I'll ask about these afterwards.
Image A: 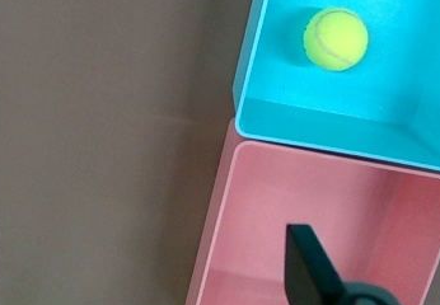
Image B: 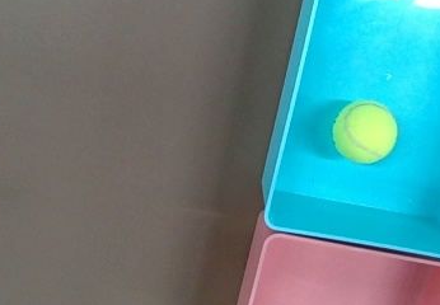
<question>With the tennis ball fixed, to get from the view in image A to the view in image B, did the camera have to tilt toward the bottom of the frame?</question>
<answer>no</answer>
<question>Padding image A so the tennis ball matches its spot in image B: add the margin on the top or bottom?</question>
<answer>top</answer>
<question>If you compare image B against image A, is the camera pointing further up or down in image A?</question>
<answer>down</answer>
